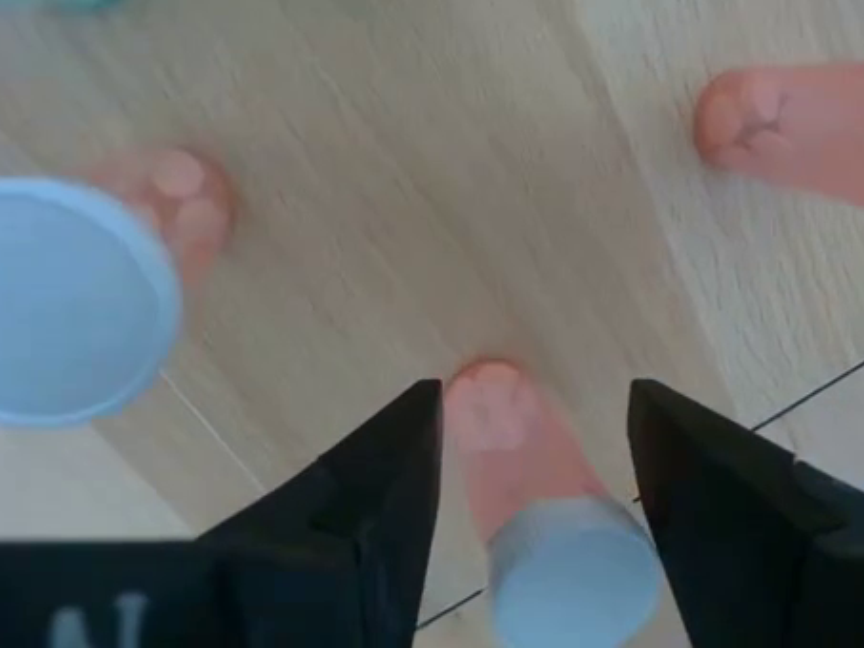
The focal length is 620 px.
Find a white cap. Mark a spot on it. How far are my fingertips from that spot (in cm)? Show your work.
Where the fingertips would meet: at (544, 409), depth ≈ 10.9 cm
White cap: at (33, 303), depth ≈ 5.8 cm
Ahead = object depth − fingertip depth = 5.8 − 10.9 = -5.1 cm
Right of the fingertips ≈ -5.3 cm
Down from the fingertips ≈ -1.9 cm
Distance = √(ahead² + right² + down²) = √((-5.1)² + (-5.3)² + (-1.9)²) = 7.6 cm
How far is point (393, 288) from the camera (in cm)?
13.2
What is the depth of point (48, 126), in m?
0.109
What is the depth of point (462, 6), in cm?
11.7
